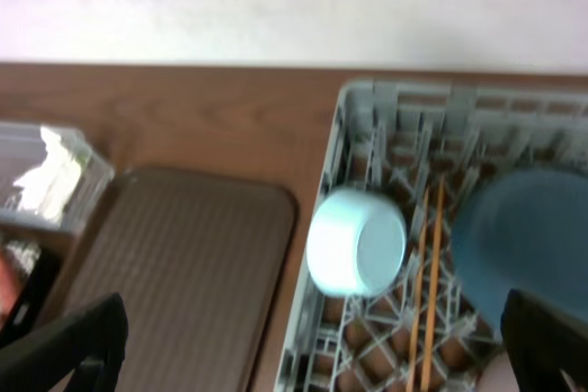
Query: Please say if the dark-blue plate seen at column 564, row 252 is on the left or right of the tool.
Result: Pretty sure it's right.
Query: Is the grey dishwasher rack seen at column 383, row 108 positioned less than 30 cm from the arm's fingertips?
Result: No
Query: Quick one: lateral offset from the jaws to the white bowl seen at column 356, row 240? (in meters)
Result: Best guess: 0.036 m right.
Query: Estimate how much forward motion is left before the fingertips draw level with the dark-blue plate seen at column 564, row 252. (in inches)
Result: About 8.3 in along the axis.
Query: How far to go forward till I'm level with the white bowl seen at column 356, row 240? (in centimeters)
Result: Something like 22.4 cm.
